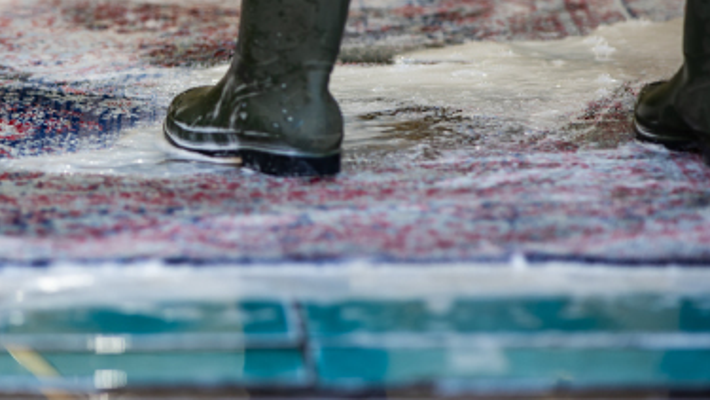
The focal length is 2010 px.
Depth reading at the boot sole at pixel (256,158) (feet)? About 8.1 ft
For this image, determine the depth of the spot at (12,245). Measure in feet. About 7.4 ft
How much is the distance from the boot sole at pixel (256,158) to the spot at (12,245) (feet)? About 1.2 ft
From where this photo was taken, how far away is the green rubber boot at pixel (279,48) (feet)? About 8.0 ft
Report the depth value at the spot at (515,222). Measure in feet. About 7.5 ft
Can you tell how far the spot at (409,179) is from the camera (feet)? About 8.0 ft
What's the distance to the spot at (260,181) from the camera position (feet)? About 8.0 ft
The green rubber boot at pixel (279,48) and the spot at (515,222): distance (feet)? About 1.2 ft
